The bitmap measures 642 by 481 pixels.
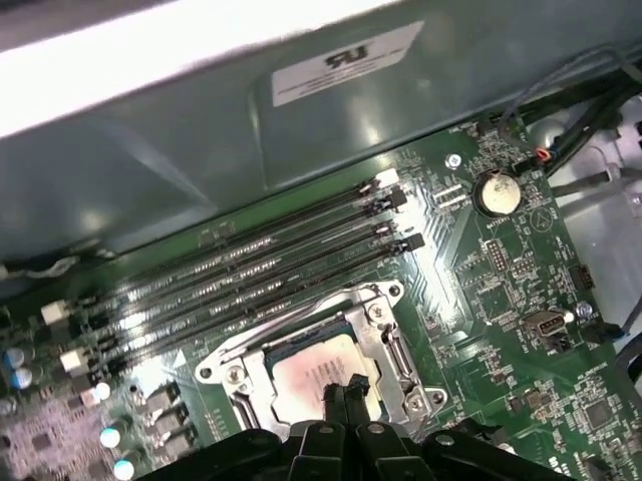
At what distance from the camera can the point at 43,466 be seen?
0.171 meters

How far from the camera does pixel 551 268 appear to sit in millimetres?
202

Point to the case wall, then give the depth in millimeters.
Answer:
(151, 70), 59 millimeters

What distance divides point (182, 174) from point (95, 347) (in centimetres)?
10.1

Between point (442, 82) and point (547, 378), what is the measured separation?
16.1cm

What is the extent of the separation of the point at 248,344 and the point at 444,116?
0.136 metres

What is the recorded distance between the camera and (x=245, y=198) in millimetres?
174

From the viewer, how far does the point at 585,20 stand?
11.7cm

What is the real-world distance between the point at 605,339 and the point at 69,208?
0.743ft

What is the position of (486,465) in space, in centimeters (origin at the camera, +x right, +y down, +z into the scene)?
(3.8, 5.0, 9.0)

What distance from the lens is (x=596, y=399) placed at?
20.2cm

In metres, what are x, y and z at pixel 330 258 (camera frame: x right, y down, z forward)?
(0.005, 0.006, 0.186)

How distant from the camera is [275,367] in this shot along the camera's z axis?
0.178 meters

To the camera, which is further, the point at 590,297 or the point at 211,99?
the point at 590,297

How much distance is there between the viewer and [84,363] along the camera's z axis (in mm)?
160

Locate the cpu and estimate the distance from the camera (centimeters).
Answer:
(318, 374), 17.9 centimeters

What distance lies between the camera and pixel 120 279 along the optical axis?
177 millimetres

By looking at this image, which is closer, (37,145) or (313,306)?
(37,145)

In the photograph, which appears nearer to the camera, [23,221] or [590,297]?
[23,221]
